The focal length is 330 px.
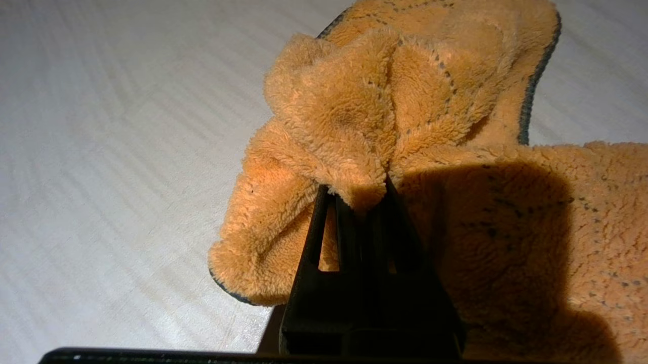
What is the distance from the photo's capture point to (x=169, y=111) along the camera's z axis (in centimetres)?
17.5

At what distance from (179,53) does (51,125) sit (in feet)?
0.274

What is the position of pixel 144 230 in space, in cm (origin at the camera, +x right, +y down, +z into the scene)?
(-8.9, 2.2, 15.9)

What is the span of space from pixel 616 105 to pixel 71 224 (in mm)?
266

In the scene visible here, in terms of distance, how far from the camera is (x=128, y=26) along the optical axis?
195 mm

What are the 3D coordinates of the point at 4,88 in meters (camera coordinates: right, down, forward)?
(-0.193, -0.059, 0.196)

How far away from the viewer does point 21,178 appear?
0.177 m

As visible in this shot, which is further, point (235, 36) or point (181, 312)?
point (235, 36)

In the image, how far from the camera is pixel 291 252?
12.8 centimetres

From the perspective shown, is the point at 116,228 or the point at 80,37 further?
the point at 80,37

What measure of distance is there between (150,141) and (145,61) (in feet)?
0.166

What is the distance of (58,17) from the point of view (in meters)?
0.204

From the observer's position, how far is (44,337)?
153 millimetres

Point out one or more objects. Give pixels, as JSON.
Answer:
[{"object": "cloth", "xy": [355, 152]}]

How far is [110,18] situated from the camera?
0.651ft

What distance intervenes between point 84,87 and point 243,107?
0.327ft

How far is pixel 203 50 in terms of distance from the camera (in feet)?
0.599
